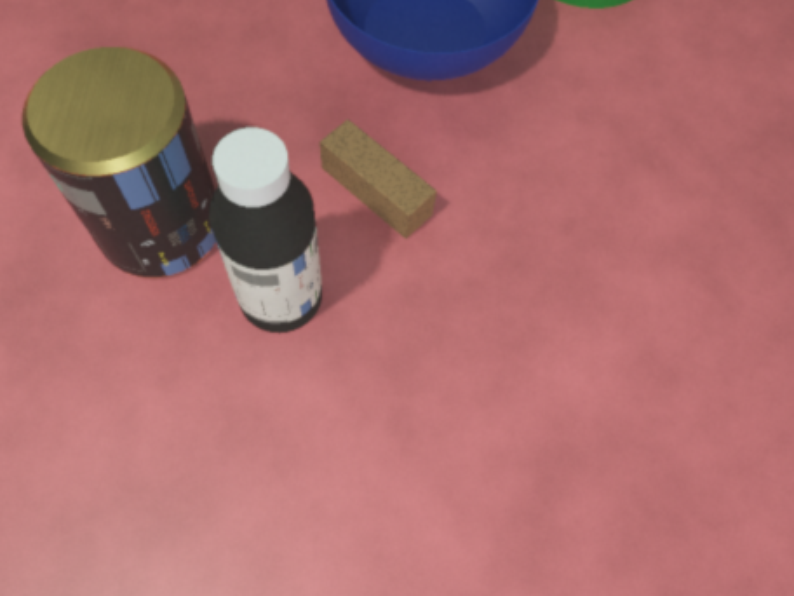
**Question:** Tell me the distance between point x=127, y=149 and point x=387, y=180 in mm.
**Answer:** 150

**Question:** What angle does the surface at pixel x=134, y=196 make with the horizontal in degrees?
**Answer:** 90

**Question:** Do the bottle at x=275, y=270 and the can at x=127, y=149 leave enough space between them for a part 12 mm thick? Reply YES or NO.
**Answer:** YES

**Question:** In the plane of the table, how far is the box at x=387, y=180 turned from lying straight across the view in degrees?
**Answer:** 43

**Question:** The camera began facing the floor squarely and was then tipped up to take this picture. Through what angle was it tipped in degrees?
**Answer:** 25

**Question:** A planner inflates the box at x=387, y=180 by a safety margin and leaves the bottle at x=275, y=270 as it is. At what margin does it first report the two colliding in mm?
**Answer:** 53

